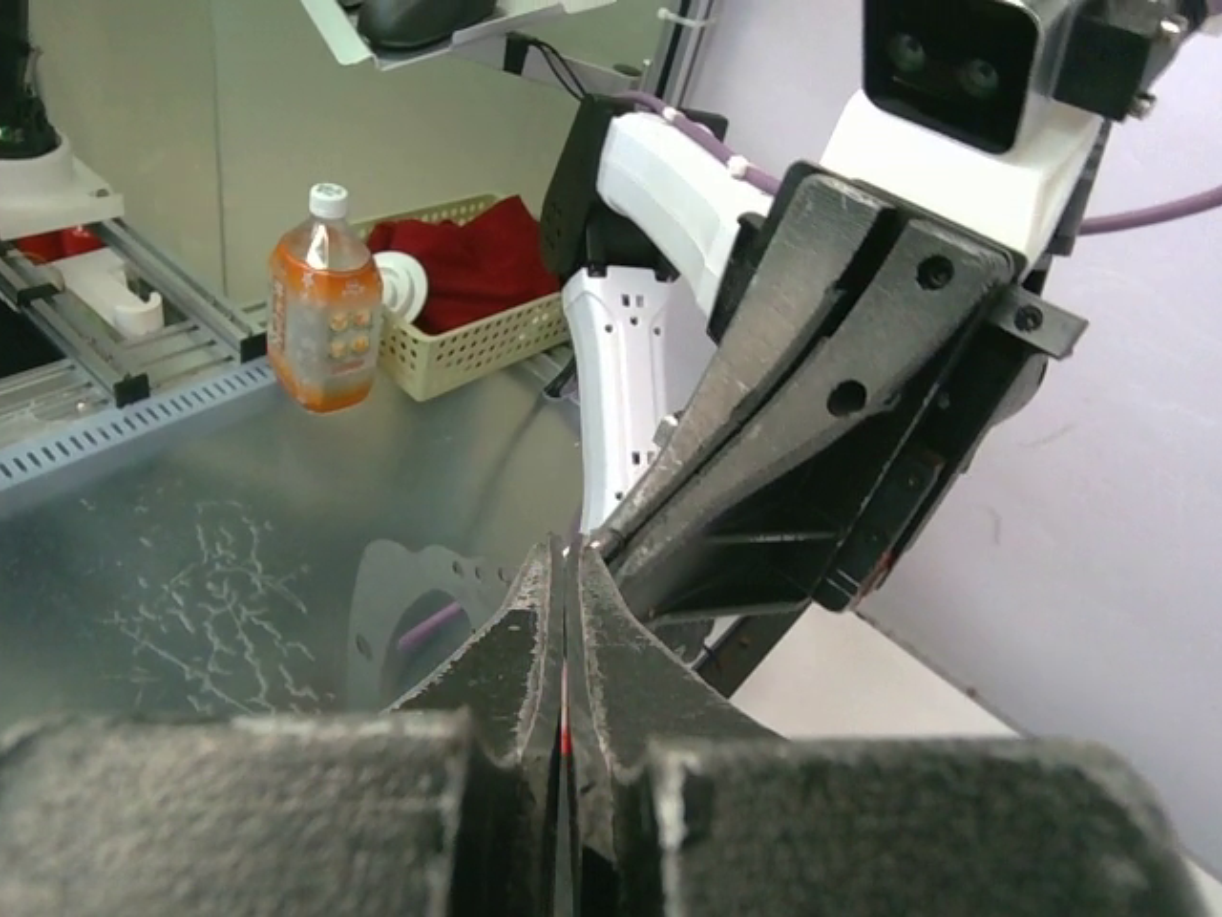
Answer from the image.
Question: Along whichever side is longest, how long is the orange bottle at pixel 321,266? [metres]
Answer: Roughly 0.199 m.

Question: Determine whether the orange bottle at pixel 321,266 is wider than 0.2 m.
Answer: Nope.

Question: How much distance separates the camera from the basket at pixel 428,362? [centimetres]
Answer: Roughly 77.3 cm.

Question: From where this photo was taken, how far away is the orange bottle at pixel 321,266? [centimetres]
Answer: Roughly 67.2 cm.

